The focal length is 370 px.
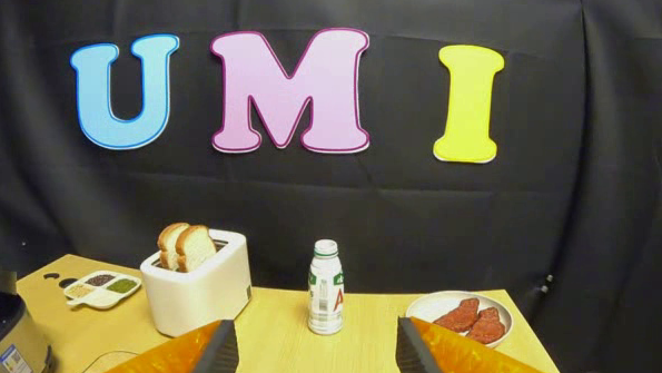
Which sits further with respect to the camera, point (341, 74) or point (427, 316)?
point (341, 74)

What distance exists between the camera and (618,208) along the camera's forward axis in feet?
2.177

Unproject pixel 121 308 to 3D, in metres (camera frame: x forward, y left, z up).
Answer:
(0.600, 0.424, -0.293)

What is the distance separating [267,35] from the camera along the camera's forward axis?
73.8 cm

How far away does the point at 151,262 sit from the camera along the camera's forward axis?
0.530 meters

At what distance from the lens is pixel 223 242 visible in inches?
25.43

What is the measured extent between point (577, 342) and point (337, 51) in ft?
3.478

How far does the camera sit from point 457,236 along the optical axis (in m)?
0.834

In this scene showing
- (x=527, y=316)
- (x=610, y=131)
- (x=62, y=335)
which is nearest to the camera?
(x=62, y=335)

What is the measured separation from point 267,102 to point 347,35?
0.838 feet

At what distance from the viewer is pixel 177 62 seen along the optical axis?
74.6 cm

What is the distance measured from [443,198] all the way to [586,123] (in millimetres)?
478

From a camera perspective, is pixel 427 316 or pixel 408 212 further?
pixel 408 212

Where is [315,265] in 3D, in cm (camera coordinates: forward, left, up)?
(57.2, 2.5, -14.8)

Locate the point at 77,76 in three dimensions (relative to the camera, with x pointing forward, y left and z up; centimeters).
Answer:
(72.6, 67.3, 32.3)

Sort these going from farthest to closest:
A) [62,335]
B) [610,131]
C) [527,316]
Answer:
[527,316]
[610,131]
[62,335]

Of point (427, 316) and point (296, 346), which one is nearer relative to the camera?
point (296, 346)

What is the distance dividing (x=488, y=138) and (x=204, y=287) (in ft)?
2.319

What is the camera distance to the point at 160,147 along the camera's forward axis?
79.0cm

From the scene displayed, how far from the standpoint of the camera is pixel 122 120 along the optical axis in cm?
76.5

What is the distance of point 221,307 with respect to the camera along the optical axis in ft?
1.890

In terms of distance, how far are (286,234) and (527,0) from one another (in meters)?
0.930

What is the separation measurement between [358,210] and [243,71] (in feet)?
1.485
